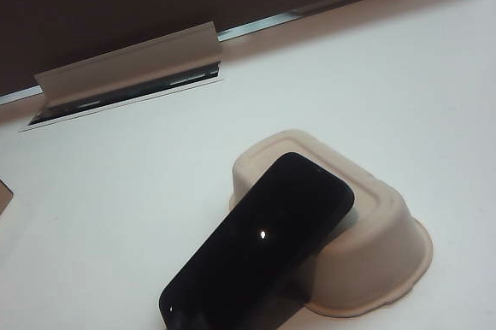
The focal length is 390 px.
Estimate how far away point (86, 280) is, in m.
0.38
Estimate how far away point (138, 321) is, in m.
0.33
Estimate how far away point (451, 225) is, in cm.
30.1
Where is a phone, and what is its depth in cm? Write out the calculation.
Pixel: (233, 282)
Opposite edges: (221, 224), (306, 297)
Span in the image = √((306 − 221)² + (297 − 224)²) = 112 px
Real span ≈ 8.4 cm
Distance = focal length × real span ÷ span in the image = 390 × 8.4 ÷ 112 = 29.2 cm
